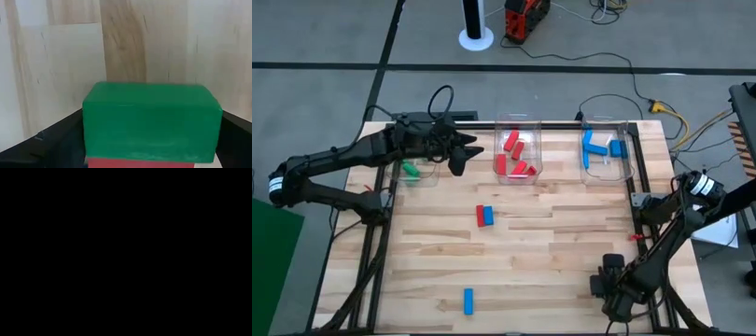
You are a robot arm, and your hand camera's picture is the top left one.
> From the tips of the fingers, how far is it to the stacked green block near (151, 121)?
Around 0.9 in.
